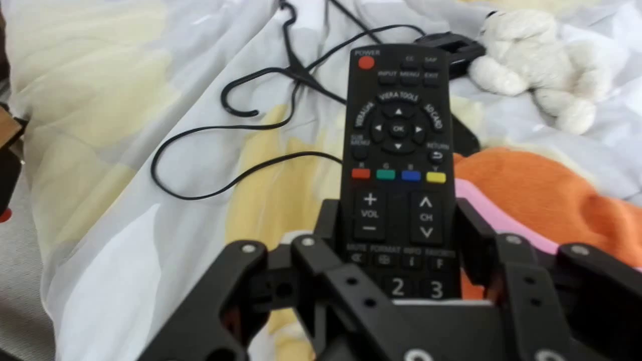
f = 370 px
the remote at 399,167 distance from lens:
16 centimetres
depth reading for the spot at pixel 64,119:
42 centimetres
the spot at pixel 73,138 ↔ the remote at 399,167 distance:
40 centimetres
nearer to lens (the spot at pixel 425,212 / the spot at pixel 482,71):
The spot at pixel 425,212
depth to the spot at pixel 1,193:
36 centimetres
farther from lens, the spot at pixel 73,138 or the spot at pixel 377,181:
The spot at pixel 73,138
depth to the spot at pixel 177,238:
35 centimetres
